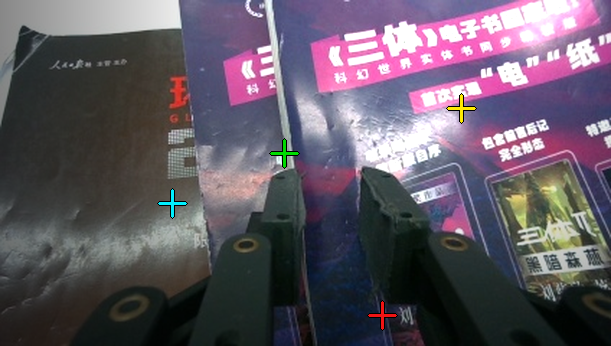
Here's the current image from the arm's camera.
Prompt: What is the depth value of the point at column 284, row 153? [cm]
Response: ~10.7 cm

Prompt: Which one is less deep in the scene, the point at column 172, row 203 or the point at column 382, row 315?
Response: the point at column 382, row 315

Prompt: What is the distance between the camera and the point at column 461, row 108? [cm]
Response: ~12.3 cm

